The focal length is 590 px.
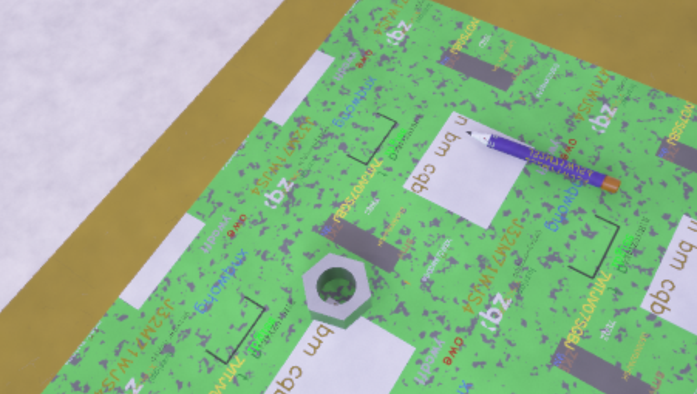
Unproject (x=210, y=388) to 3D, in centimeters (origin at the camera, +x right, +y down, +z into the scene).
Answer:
(-8.4, 11.7, 35.0)

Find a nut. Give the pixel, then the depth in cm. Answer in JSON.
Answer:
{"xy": [334, 272], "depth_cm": 36.9}

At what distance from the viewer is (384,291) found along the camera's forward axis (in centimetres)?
37.3

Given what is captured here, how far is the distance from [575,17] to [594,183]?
0.490 feet

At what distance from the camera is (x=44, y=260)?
127.7 cm

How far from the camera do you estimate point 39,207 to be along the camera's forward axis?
4.404 feet

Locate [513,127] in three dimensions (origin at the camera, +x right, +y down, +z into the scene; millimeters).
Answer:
(116, -48, 425)

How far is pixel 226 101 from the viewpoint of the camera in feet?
1.488

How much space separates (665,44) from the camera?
0.451 m

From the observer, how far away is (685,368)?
1.113 feet

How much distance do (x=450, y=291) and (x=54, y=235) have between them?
1.181 metres

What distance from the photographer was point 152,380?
1.163 feet

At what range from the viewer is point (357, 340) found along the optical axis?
0.359m

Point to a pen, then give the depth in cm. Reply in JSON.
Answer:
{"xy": [549, 161], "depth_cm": 40.0}
